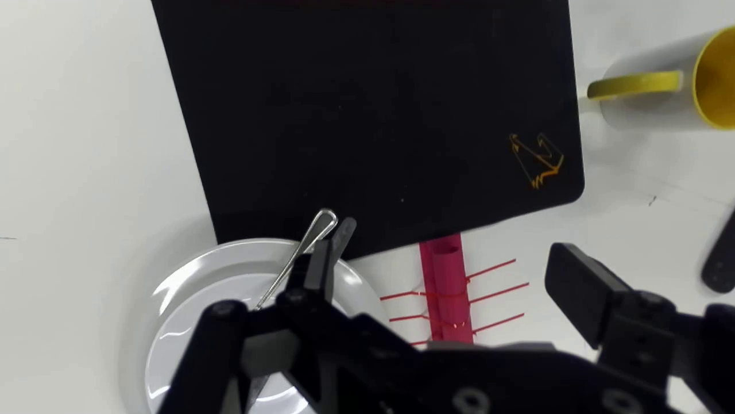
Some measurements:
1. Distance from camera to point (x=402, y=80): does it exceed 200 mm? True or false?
True.
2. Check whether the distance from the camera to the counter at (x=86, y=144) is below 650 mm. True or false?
True.
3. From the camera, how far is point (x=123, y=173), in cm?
Estimated at 34.3 cm.
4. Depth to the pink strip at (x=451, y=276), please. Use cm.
I'd say 38.2 cm.
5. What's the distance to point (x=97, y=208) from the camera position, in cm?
Roughly 34.3 cm.
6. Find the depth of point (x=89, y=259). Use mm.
Somewhere near 348 mm.
